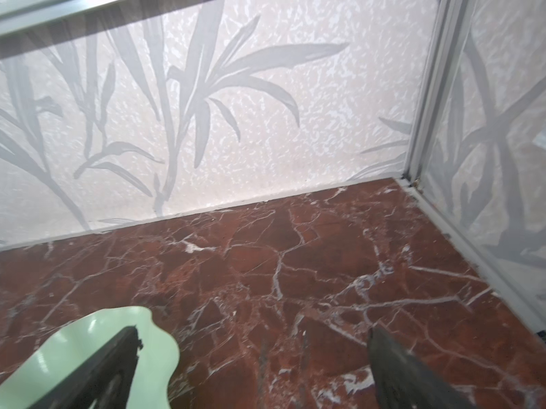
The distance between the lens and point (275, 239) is 43.3 centimetres.
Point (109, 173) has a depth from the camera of 48.7 centimetres.
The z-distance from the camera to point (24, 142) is 42.6 centimetres.
